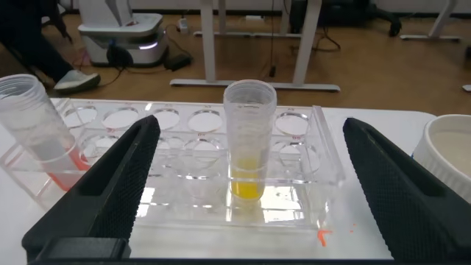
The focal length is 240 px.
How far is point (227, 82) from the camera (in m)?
1.670
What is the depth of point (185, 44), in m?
2.212
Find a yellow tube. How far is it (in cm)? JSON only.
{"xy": [249, 140], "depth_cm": 14.4}
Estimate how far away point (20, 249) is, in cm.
19.3
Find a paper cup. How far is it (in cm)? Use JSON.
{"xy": [448, 150], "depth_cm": 16.8}
